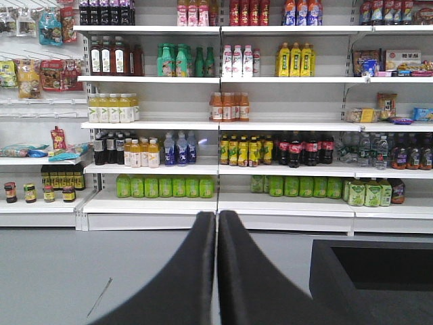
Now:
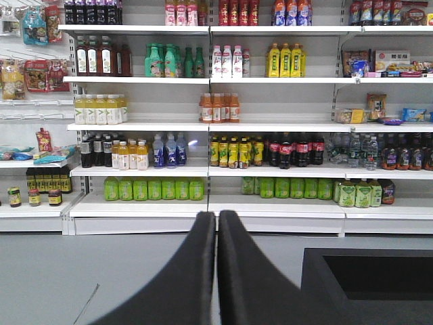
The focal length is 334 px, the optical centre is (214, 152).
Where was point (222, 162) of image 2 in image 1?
[231, 161]
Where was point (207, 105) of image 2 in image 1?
[217, 104]
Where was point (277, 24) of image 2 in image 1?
[287, 23]
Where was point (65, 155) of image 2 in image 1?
[79, 152]
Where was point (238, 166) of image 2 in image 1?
[248, 165]
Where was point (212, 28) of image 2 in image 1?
[222, 28]
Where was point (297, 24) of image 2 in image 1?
[307, 23]
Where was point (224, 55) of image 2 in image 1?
[235, 54]
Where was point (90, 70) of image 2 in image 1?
[104, 70]
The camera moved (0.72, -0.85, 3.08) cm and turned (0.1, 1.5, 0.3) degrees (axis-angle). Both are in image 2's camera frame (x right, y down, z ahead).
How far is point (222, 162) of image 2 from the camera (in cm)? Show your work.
Same point in image 1: (231, 161)
Lens distortion: small
With the camera's turn undone = (231, 161) rotated by (-0.1, -1.5, -0.3) degrees = (222, 162)
Shift in x = 222 - 222 = 0 px, too small to triangulate
Depth by eye ≈ 218.6 cm
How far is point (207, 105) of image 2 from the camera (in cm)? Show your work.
Same point in image 1: (217, 104)
Lens distortion: small
With the camera's turn undone = (217, 104) rotated by (-0.1, -1.5, -0.3) degrees = (208, 105)
Shift in x = 208 - 207 = 1 px, too small to triangulate
Depth by eye ≈ 214.5 cm
